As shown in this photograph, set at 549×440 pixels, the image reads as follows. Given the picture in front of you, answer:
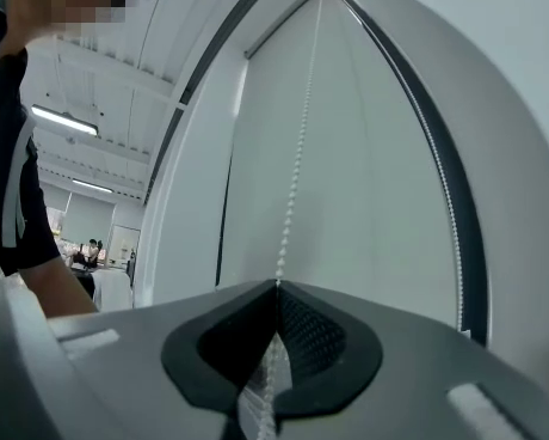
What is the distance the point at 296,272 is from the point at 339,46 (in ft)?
2.19

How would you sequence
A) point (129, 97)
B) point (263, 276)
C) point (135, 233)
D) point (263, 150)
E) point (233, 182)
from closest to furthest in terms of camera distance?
point (263, 276) < point (263, 150) < point (233, 182) < point (129, 97) < point (135, 233)

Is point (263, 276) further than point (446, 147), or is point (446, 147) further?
point (263, 276)

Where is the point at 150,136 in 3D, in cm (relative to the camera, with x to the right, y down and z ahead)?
(-193.0, -122.5, 230.2)

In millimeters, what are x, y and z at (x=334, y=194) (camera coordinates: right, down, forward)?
(126, -52, 362)

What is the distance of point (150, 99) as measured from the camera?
1629mm

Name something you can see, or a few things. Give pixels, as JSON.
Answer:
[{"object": "bead chain", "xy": [296, 169]}]

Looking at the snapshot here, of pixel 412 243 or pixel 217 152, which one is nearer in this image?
pixel 412 243

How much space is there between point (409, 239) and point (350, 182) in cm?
15.6

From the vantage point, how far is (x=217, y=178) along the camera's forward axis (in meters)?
0.75

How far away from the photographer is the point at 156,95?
1.42 m

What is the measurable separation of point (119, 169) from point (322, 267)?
4.76 m

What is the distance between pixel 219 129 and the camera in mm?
778

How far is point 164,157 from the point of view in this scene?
2590mm

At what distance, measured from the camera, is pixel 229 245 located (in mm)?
670

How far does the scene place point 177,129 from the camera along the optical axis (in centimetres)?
189.5

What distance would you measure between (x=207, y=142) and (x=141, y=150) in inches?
116.19

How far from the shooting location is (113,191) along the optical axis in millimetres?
4301
